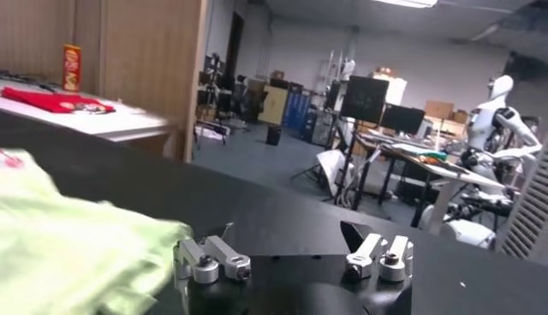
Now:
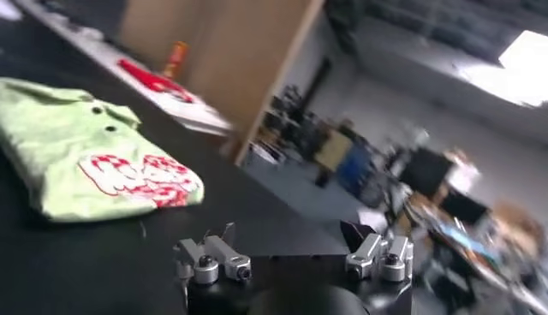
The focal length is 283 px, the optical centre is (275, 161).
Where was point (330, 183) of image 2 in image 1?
[281, 138]
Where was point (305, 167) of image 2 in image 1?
[252, 131]
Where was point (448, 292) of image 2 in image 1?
[411, 196]
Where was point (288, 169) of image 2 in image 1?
[237, 138]
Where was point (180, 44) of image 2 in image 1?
[71, 48]
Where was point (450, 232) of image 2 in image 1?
[400, 145]
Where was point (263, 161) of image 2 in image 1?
[210, 140]
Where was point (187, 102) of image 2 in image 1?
[108, 112]
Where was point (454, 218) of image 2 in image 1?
[399, 132]
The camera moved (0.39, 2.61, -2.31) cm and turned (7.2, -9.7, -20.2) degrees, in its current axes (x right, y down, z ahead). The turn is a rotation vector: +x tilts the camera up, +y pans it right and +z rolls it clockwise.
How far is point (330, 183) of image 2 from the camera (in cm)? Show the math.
In image 1: (281, 138)
Lens distortion: small
With the camera's turn undone = (281, 138) rotated by (-7.2, 9.7, 20.2) degrees = (330, 185)
Parallax in y = 185 - 183 = 2 px, too small to triangulate
Estimated depth: about 622.6 cm
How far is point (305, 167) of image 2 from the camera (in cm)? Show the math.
In image 1: (252, 131)
Lens distortion: small
With the camera's turn undone = (252, 131) rotated by (-7.2, 9.7, 20.2) degrees = (305, 168)
Parallax in y = 168 - 167 = 1 px, too small to triangulate
Estimated depth: about 627.2 cm
